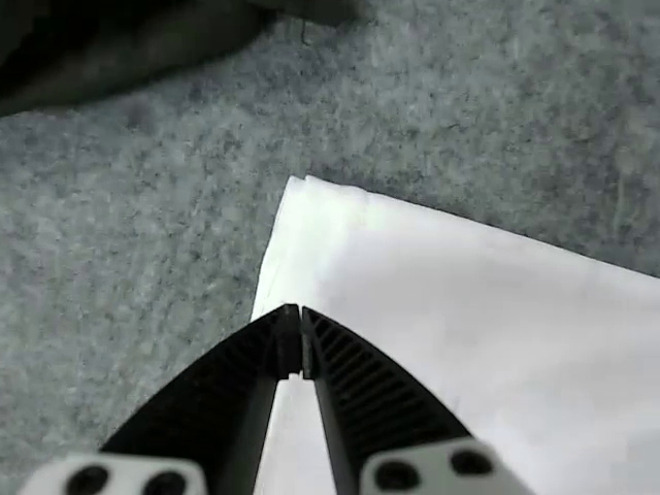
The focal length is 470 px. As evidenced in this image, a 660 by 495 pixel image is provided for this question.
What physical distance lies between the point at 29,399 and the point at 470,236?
159mm

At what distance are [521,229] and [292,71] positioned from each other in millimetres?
88

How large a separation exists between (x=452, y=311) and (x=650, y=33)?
4.13 inches

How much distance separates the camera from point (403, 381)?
0.096 m

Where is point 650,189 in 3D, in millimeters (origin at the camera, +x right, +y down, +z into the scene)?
(106, -17, 149)

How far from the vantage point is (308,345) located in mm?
113

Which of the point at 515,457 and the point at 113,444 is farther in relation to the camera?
the point at 515,457

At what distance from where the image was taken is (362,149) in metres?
0.148

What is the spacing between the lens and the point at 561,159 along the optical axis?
0.148 metres

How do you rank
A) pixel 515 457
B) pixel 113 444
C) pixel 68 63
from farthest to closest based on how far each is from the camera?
pixel 515 457 → pixel 68 63 → pixel 113 444

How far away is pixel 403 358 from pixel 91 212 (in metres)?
0.113

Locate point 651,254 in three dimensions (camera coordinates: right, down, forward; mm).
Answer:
(108, 4, 152)

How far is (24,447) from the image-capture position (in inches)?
6.49

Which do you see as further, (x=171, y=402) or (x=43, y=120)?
(x=43, y=120)

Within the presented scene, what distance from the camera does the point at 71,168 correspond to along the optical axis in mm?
149

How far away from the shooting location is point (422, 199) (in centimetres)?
15.0

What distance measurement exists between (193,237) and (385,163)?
0.066m

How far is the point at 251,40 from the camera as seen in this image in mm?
143

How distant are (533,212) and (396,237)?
44mm

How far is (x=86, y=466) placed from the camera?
7.3cm

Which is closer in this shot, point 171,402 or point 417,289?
point 171,402

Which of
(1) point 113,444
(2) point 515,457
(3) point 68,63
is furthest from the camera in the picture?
(2) point 515,457

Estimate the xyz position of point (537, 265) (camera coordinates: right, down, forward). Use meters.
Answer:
(0.072, 0.008, 0.153)
